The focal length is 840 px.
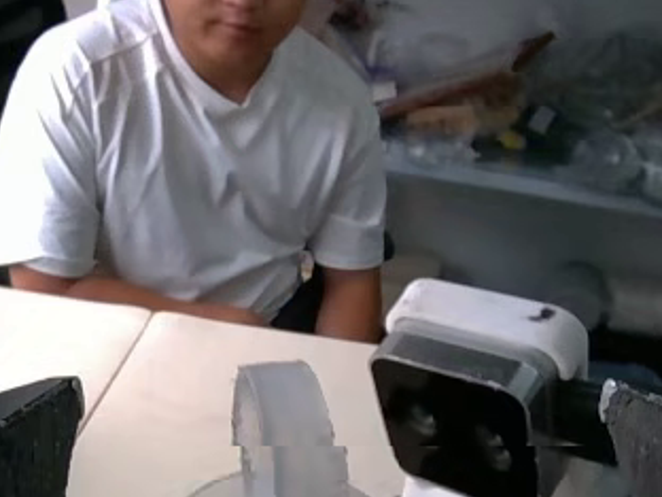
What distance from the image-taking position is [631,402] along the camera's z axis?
0.332 ft

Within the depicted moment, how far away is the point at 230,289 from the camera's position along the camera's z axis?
102.7 cm

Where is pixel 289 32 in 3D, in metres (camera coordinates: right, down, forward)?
(-0.047, -0.234, 0.949)

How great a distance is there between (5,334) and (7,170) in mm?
350

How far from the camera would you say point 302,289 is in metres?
1.098

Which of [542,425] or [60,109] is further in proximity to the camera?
[60,109]

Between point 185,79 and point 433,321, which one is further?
point 185,79

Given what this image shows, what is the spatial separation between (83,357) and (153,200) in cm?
35.0

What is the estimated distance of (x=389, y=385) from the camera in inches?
8.23

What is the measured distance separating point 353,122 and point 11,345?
0.521m

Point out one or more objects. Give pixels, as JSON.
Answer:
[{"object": "pale plunger ring", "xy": [287, 442]}]

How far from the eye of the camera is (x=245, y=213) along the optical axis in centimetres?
99.9

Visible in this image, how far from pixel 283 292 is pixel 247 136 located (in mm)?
206

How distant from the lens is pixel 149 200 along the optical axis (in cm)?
96.4

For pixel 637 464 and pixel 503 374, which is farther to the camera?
pixel 503 374

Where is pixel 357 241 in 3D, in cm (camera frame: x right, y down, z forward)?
(3.1, -0.7, 105.1)

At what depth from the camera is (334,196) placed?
40.64 inches

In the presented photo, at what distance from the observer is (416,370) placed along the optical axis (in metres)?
0.200
